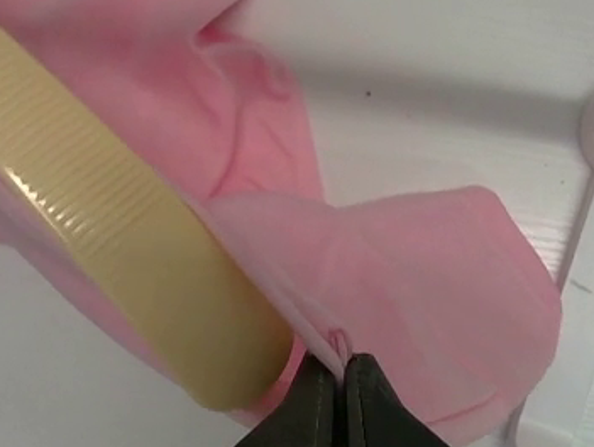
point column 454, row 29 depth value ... 0.367 m
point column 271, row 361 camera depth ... 0.143 m
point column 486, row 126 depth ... 0.358 m
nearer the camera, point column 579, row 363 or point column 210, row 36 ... point column 579, row 363
